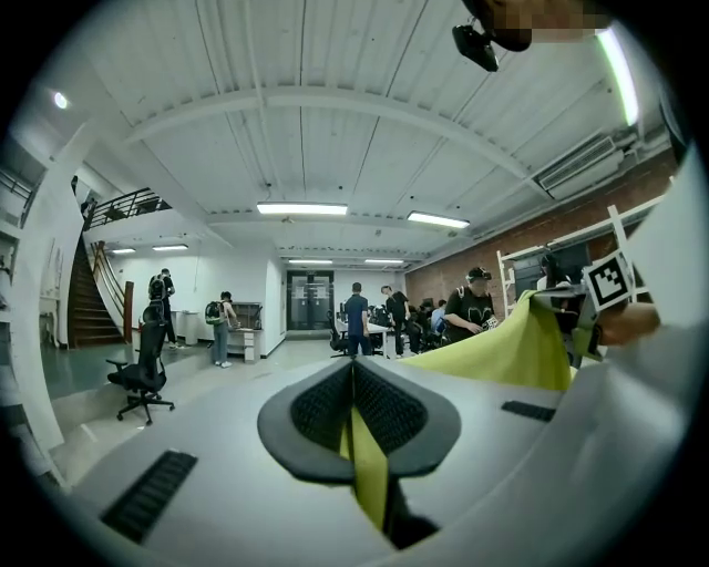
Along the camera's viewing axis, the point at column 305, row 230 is 11.7 ft out.
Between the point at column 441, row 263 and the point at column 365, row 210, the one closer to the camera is the point at column 365, row 210.
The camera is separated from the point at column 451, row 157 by 5.3 ft.
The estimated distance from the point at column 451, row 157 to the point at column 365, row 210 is 5.3 ft.
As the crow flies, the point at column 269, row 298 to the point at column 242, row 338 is 3.8 ft.
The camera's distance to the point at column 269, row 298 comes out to 12.6 ft.
